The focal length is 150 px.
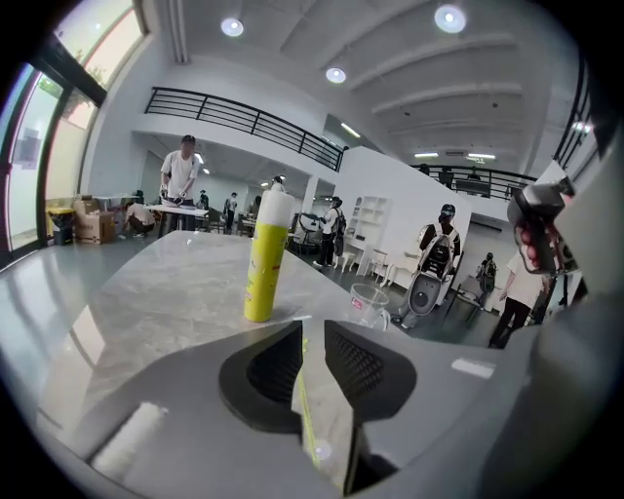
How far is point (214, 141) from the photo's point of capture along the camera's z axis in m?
2.70

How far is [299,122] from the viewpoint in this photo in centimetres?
370.1

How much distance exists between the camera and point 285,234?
23.6cm

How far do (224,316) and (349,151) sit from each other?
549.3 centimetres

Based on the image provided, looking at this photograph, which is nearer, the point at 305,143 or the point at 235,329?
the point at 235,329

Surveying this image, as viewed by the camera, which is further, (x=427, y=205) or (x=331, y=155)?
(x=331, y=155)

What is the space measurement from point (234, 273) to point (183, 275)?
146mm

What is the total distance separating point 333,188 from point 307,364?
18.542 ft

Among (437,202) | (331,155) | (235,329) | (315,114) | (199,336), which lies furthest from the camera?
(331,155)

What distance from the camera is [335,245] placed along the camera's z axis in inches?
122.12

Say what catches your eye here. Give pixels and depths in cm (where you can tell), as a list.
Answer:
- cup [370,304]: 25.1 cm
- tall yellow bottle [265,256]: 22.7 cm
- stick [304,410]

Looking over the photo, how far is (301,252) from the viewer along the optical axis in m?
3.85

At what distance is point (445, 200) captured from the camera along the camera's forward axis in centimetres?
217.0

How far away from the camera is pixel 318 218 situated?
3.93 m

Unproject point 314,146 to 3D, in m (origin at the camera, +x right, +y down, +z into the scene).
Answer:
(0.074, -3.409, 4.273)

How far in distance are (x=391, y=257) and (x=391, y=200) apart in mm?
1374

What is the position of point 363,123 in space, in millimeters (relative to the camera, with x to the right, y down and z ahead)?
(2023, -5041, 4610)

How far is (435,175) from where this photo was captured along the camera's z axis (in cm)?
380.9
